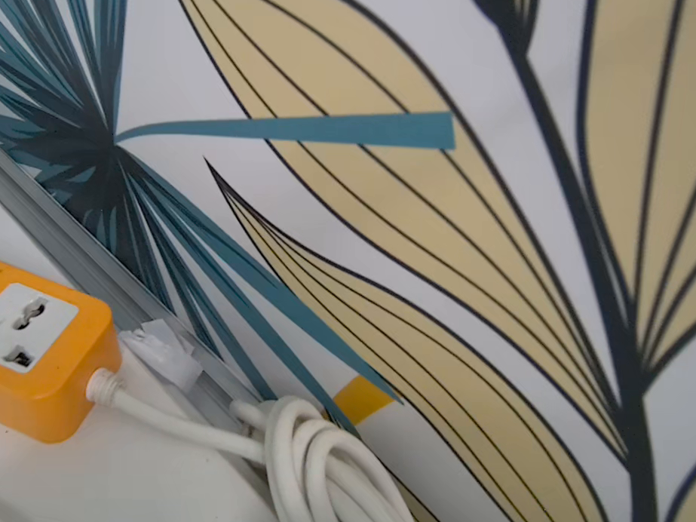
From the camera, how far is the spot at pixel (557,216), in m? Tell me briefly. 0.136 m or so.
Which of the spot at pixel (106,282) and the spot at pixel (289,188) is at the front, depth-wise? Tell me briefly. Should be the spot at pixel (289,188).
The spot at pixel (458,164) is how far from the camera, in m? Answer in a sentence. The spot at pixel (458,164) sits about 0.147 m away.
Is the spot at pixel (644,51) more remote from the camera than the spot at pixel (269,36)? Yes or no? no
